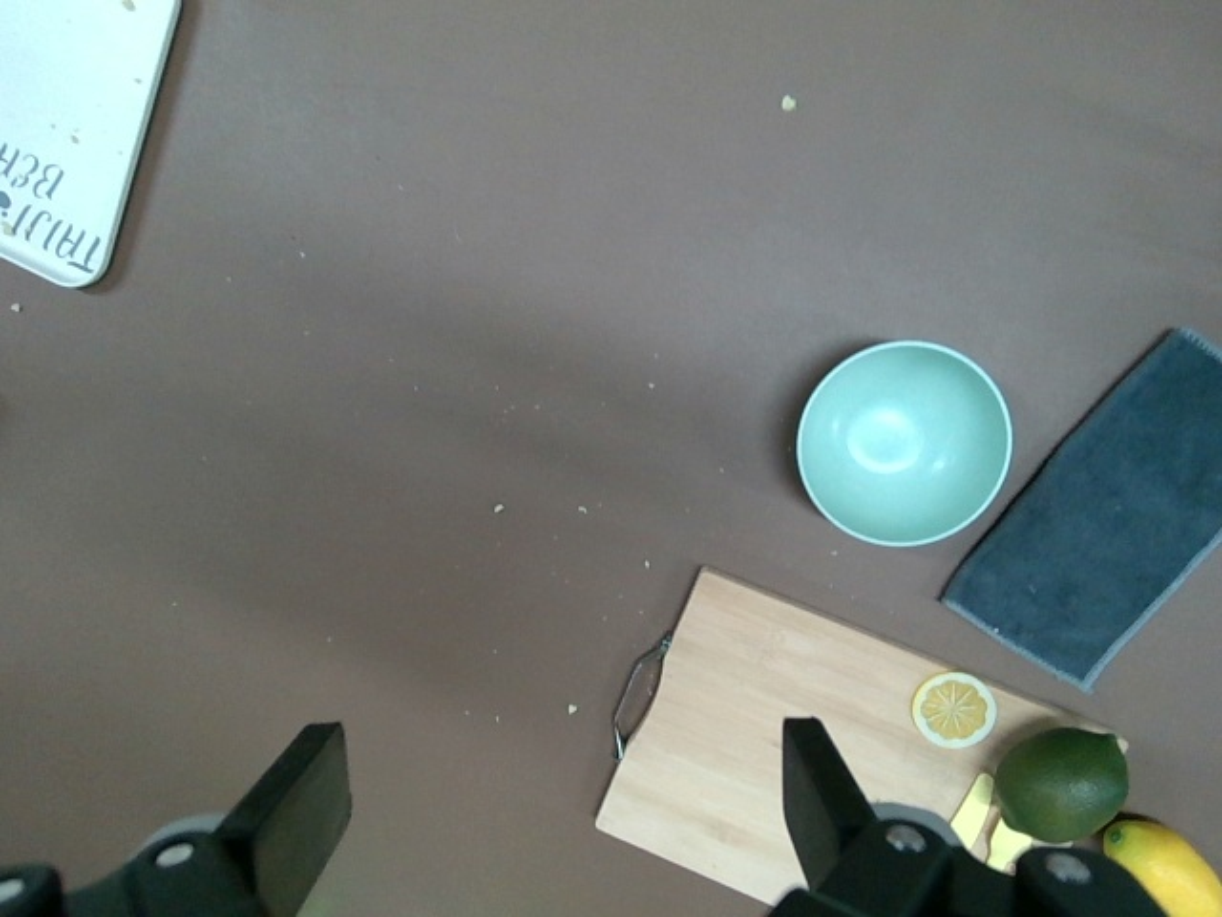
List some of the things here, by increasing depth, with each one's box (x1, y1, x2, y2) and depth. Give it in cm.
dark blue cloth: [943, 329, 1222, 692], 50.7 cm
yellow lemon: [1104, 820, 1222, 917], 51.1 cm
teal bowl: [796, 340, 1012, 546], 51.4 cm
yellow lemon: [911, 672, 997, 749], 53.6 cm
white tray: [0, 0, 181, 287], 56.7 cm
wooden cutting board: [596, 569, 1098, 904], 57.7 cm

